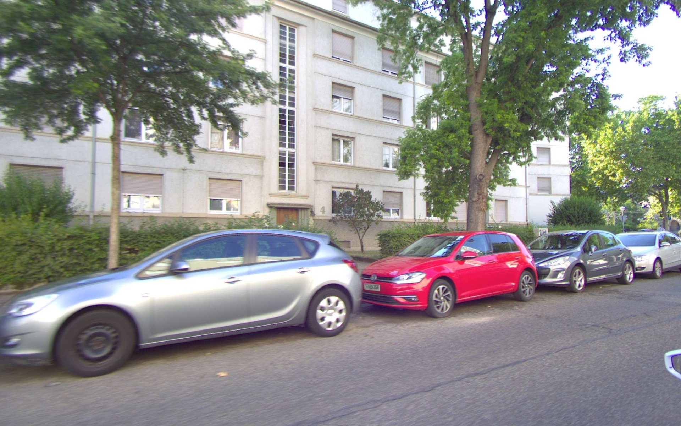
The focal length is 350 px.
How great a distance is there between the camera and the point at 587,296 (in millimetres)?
7564

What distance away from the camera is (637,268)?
35.3ft

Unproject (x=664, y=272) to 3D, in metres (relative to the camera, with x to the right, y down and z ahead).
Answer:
(10.76, 1.82, 11.70)

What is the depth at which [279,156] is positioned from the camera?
2074cm

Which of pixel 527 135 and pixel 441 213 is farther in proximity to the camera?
pixel 441 213

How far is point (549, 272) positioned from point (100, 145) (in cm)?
1692

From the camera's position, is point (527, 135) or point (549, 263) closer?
point (549, 263)

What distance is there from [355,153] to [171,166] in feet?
33.5

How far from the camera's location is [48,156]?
13799 millimetres

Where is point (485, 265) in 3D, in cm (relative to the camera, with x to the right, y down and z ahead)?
(270, 91, 660)

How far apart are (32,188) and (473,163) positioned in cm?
1484

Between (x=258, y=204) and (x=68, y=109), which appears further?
(x=258, y=204)

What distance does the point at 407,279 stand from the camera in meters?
5.81

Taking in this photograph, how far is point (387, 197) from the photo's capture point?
22.6 m

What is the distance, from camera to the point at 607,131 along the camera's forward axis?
4108 centimetres

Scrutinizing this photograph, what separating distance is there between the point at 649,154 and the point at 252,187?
46.6m

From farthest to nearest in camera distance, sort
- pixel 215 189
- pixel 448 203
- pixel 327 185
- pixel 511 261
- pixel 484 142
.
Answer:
pixel 327 185, pixel 215 189, pixel 448 203, pixel 484 142, pixel 511 261

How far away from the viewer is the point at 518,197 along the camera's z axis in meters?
29.7

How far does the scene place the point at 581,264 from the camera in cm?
874

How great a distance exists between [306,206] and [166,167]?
719 centimetres

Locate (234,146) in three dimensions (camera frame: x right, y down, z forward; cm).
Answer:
(-571, -345, 1829)

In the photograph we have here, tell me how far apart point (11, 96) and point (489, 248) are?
10.1 metres

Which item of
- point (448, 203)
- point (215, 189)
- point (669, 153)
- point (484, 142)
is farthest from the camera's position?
point (669, 153)
